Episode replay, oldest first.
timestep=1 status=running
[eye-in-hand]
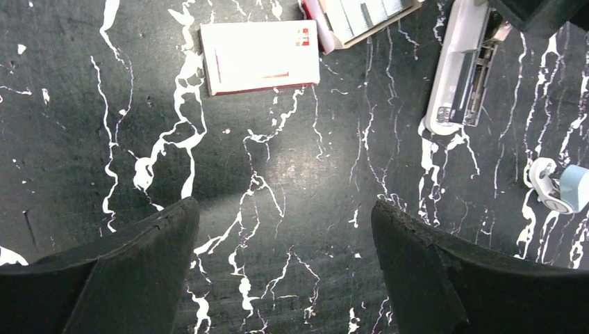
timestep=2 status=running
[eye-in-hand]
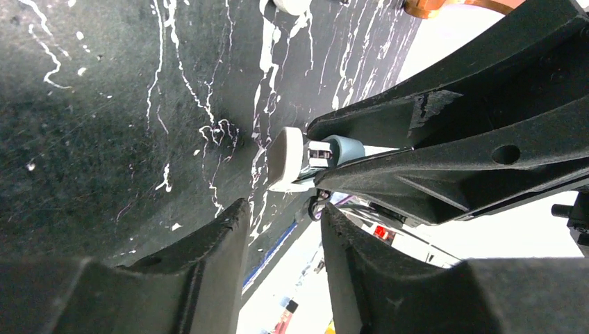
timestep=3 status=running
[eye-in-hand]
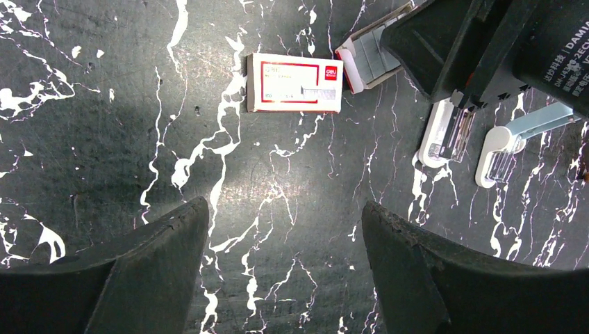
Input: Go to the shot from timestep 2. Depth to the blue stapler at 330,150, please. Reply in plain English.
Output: The image puts the blue stapler at 330,150 at a depth of 0.155 metres.
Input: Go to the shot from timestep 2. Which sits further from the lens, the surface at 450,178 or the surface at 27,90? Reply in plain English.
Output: Comparing the surface at 450,178 and the surface at 27,90, the more distant object is the surface at 450,178.
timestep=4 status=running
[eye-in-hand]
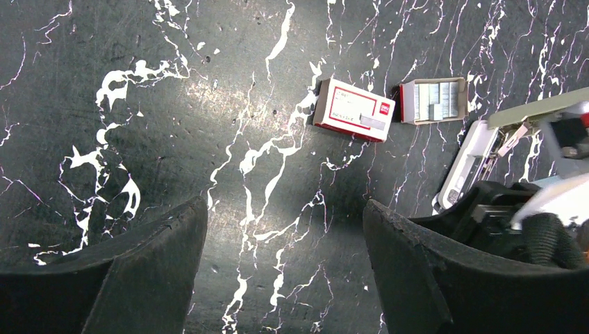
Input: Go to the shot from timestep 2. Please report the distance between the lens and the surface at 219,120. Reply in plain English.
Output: From the lens, the surface at 219,120 is about 0.148 metres away.
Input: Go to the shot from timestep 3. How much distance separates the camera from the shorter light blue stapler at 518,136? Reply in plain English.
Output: The shorter light blue stapler at 518,136 appears at a camera distance of 0.301 metres.
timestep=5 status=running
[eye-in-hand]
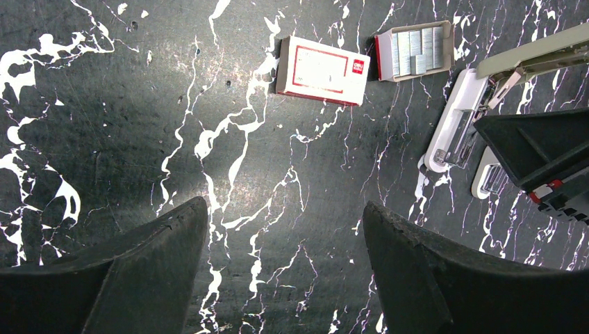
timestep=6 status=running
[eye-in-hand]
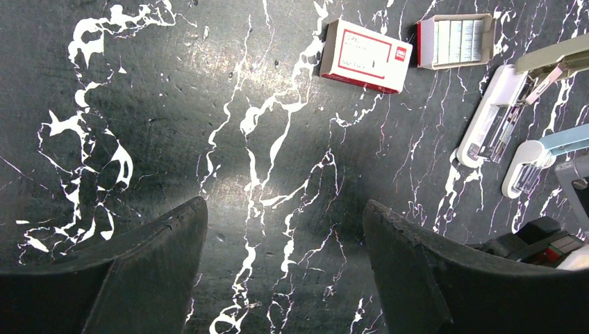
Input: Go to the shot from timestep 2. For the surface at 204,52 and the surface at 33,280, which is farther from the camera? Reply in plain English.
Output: Comparing the surface at 33,280 and the surface at 204,52, the more distant object is the surface at 204,52.
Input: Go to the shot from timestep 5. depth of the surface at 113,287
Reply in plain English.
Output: From where the picture was taken, the surface at 113,287 is about 0.070 metres away.
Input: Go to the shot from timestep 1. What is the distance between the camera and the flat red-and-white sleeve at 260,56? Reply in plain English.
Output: The flat red-and-white sleeve at 260,56 lies at roughly 0.175 metres from the camera.
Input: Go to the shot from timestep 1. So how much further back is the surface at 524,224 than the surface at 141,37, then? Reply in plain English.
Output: Depth-wise, the surface at 524,224 exceeds the surface at 141,37 by 0.155 metres.
